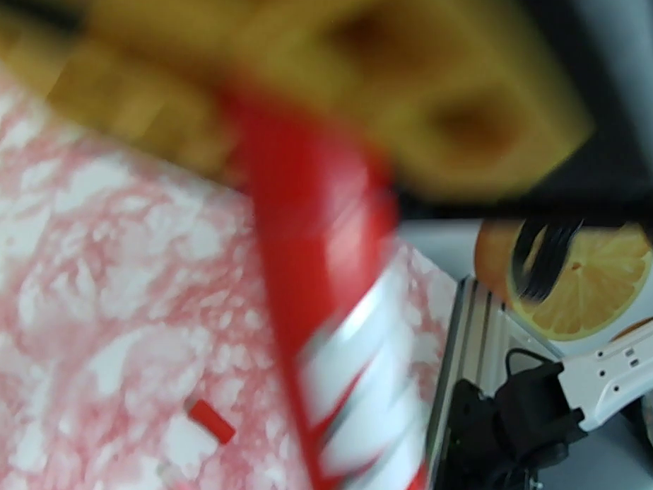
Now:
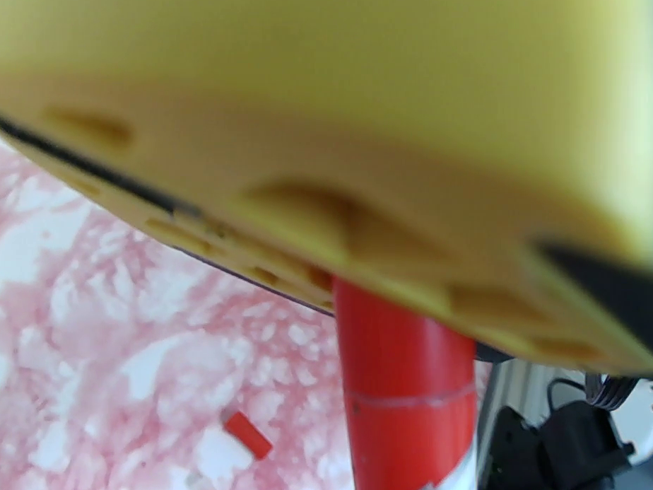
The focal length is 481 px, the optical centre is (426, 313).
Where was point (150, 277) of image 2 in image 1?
[110, 275]
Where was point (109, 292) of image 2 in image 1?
[72, 293]
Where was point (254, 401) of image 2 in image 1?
[215, 388]
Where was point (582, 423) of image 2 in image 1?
[532, 388]
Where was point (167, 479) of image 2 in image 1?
[138, 470]
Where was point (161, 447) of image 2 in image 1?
[131, 439]
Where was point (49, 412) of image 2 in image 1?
[25, 415]
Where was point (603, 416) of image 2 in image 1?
[554, 382]
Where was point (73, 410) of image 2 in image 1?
[46, 410]
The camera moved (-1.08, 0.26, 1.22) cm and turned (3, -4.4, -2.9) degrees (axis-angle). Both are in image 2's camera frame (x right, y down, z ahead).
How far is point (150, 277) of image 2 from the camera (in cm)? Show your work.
Match in image 1: (110, 275)
Lens distortion: too large to triangulate
Depth by eye ≈ 34.2 cm
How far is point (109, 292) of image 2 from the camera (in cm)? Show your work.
Match in image 1: (72, 293)
Lens distortion: too large to triangulate
Depth by eye ≈ 30.9 cm
